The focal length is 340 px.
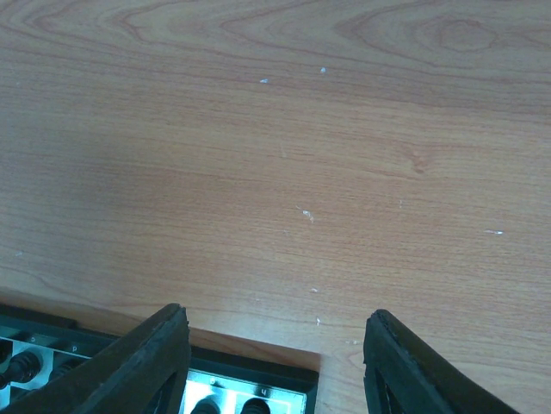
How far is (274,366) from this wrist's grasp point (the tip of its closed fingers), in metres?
0.130

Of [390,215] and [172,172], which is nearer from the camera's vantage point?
[390,215]

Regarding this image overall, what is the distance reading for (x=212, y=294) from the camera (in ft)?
0.710

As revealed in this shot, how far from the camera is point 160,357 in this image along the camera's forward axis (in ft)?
0.239

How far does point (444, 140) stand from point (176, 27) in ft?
0.576

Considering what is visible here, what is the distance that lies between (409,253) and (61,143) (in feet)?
0.778

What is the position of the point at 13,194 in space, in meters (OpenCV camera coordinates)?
(-0.187, -0.009, 0.238)

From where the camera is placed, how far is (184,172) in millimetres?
215

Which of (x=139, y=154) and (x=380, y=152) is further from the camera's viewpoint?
(x=139, y=154)

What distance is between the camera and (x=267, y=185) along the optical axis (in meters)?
0.206

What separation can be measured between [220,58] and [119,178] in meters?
0.102

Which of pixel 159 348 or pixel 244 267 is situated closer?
pixel 159 348

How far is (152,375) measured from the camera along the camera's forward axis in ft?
0.230

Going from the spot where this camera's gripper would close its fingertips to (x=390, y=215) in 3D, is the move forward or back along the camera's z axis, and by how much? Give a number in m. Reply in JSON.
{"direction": "forward", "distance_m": 0.099}

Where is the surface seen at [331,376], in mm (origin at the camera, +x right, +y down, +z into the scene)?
(34, 104, 206)

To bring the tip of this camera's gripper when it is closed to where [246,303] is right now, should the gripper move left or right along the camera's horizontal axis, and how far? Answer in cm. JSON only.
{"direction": "left", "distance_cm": 2.0}

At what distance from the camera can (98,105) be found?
0.222m

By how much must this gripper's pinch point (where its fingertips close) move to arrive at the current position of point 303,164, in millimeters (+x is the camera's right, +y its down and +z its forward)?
(15, -59, 106)

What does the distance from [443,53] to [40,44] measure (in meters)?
0.257

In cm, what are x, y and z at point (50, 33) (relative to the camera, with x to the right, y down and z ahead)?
(-15.2, -11.7, 22.5)

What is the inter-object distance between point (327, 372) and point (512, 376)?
10.4cm

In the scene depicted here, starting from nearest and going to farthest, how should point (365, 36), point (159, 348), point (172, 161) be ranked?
point (159, 348) → point (365, 36) → point (172, 161)

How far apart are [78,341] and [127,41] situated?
197 mm

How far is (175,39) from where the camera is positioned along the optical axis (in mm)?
211

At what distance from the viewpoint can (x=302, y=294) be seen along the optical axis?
0.206 m

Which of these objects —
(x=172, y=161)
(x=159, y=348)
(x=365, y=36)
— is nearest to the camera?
(x=159, y=348)

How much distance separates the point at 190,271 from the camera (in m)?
0.218
